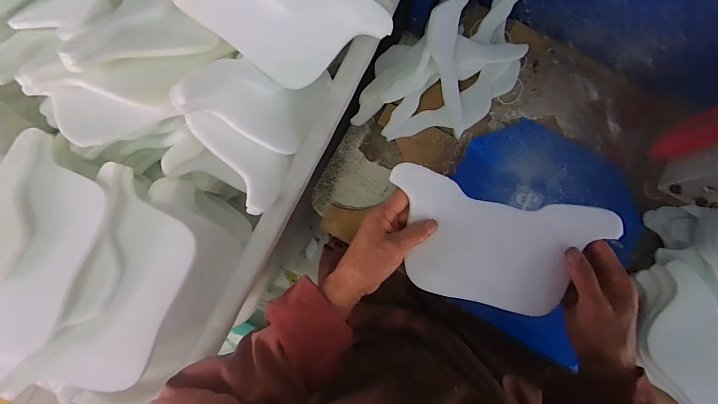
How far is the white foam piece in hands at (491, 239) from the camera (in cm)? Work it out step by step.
Endpoints: (389, 179), (623, 235)
True size ≈ 27.3 cm
Apparent size = √((623 - 389)² + (235 - 179)²) = 241 px
Focal length ≈ 350 px
Distance = focal length × true size / apparent size = 350 × 27.3 / 241 = 39.6 cm
